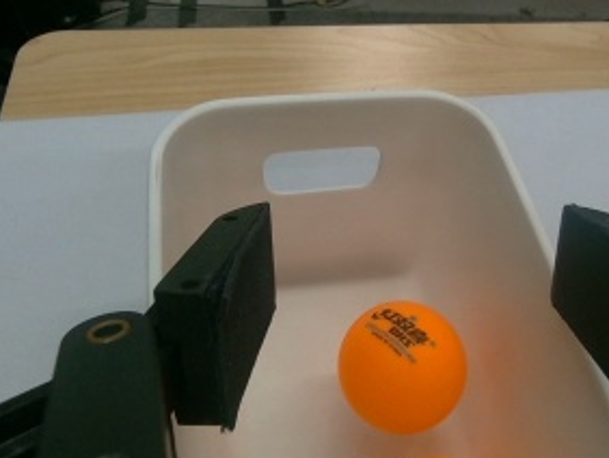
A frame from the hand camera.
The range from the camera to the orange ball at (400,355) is 14.1 cm.
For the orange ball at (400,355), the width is 4.0 cm.
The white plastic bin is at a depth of 19.5 cm.
